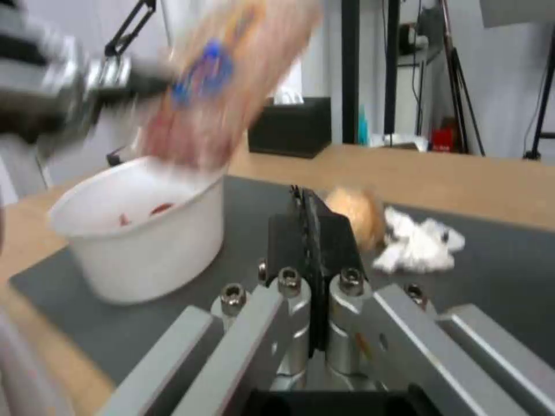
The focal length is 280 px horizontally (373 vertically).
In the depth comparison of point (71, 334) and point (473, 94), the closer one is point (71, 334).
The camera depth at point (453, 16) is 7.3 ft.
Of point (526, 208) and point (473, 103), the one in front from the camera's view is point (526, 208).
